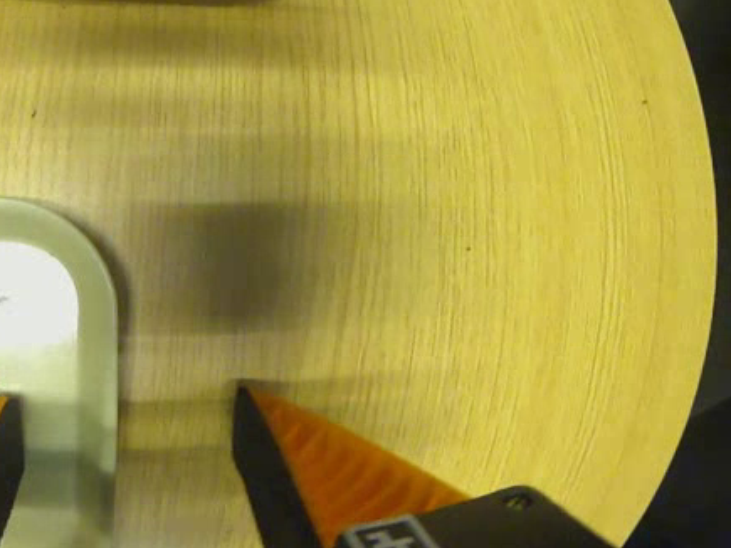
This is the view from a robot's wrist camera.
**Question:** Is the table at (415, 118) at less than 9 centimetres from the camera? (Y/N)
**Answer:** N

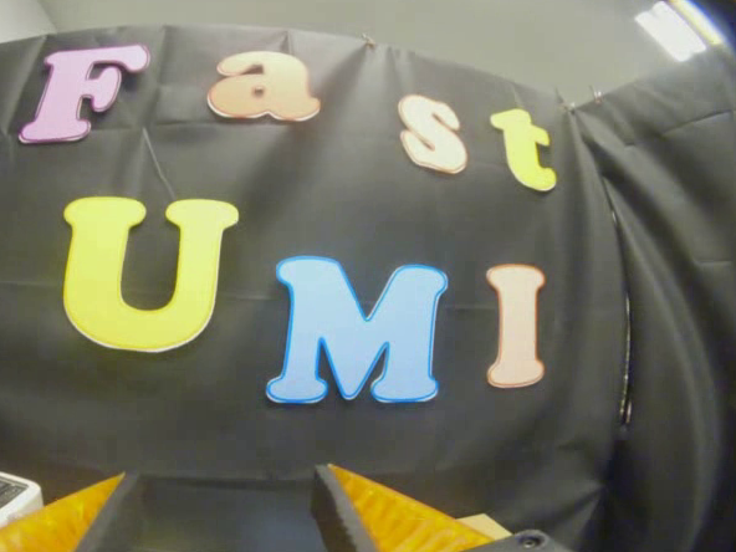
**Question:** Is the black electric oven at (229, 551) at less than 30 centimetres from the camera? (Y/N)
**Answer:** N

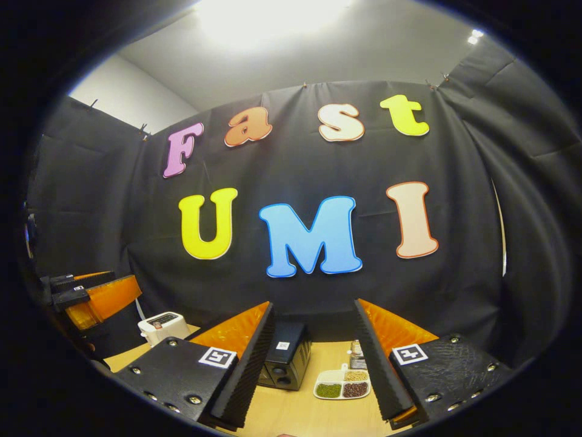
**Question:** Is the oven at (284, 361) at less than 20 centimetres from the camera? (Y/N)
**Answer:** N

